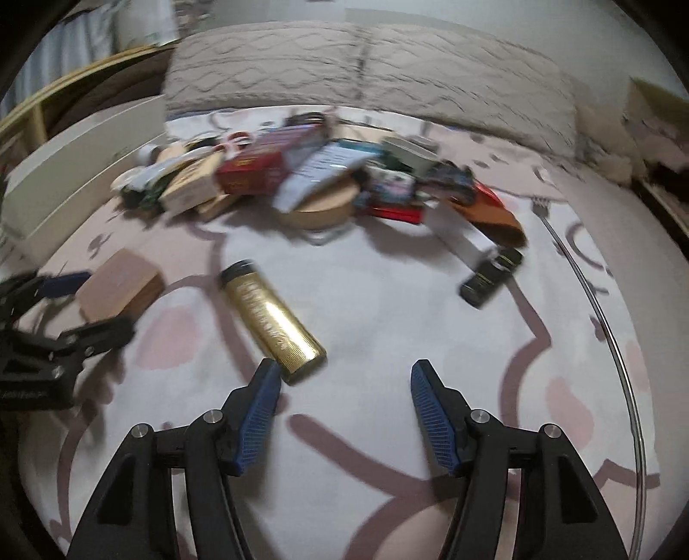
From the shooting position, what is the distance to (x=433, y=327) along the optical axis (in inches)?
5.59

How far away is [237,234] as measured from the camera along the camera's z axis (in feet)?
0.603

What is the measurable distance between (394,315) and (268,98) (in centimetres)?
69.2

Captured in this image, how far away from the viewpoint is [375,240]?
189 millimetres

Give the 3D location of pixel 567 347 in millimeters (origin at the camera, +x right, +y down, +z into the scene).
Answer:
(143, 33, 126)

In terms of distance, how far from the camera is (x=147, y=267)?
0.476 feet

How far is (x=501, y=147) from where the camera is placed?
0.352 metres

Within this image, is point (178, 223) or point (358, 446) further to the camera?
point (178, 223)

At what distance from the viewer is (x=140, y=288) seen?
13.2 cm

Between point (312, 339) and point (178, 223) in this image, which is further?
point (178, 223)

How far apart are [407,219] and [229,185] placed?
14.5 cm

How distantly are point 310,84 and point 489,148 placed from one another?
1.561 ft

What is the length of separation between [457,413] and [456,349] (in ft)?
0.197

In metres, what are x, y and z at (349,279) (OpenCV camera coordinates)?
(0.002, -0.010, 0.162)

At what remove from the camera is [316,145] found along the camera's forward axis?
0.671 feet

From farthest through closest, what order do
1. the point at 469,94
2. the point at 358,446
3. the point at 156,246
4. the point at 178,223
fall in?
the point at 469,94 > the point at 178,223 > the point at 156,246 > the point at 358,446

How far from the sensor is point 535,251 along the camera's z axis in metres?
0.193

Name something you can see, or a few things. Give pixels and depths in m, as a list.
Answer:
- small dark battery (491,276): 0.162 m
- gold battery (271,321): 0.130 m
